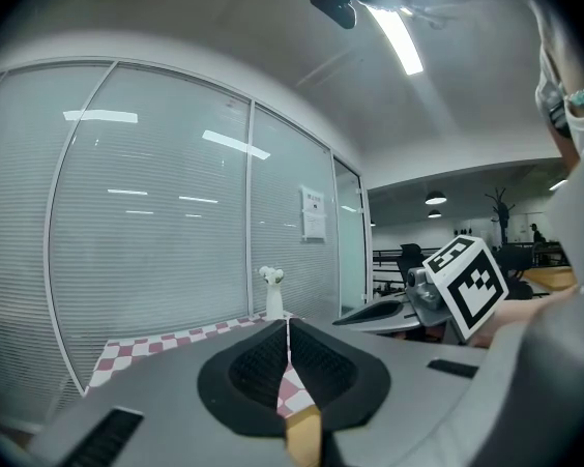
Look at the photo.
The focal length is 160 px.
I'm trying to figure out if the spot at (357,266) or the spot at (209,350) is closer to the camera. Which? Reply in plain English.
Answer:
That would be the spot at (209,350).
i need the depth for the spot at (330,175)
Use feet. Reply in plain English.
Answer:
Approximately 5.8 feet.
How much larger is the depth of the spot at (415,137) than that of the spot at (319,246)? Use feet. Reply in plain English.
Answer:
The gap is 2.1 feet.
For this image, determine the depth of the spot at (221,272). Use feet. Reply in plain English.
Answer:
Close to 2.7 feet.
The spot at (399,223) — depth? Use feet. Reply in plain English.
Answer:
Roughly 13.1 feet from the viewpoint.
